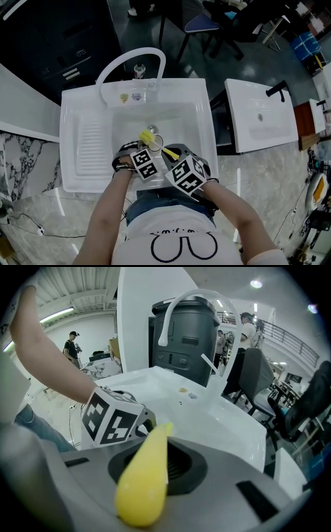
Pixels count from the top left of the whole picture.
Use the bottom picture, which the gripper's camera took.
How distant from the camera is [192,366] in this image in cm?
55.4

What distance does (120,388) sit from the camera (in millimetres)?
392

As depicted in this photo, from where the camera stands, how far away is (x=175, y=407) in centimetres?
35.8

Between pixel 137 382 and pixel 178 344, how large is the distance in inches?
16.97

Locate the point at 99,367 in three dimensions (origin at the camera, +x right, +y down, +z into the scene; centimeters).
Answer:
(-69.6, -35.6, 71.9)

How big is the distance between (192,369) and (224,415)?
0.448 m

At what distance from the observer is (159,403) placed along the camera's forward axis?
0.387 metres

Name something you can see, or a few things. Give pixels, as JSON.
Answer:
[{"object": "yellow handle", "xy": [145, 479]}]

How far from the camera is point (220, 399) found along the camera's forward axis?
26.6 cm

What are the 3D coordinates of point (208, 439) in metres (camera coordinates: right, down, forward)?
(0.177, 0.152, 0.249)

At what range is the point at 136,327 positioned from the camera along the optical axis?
50.1 cm

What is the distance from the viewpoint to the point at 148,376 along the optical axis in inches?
19.10

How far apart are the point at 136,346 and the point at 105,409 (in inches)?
28.69

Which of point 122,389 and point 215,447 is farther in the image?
point 122,389

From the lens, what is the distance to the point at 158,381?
41.9 centimetres

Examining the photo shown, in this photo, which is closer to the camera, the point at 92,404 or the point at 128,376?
the point at 92,404

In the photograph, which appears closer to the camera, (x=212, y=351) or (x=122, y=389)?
(x=122, y=389)

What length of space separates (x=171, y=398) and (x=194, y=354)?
0.401 meters
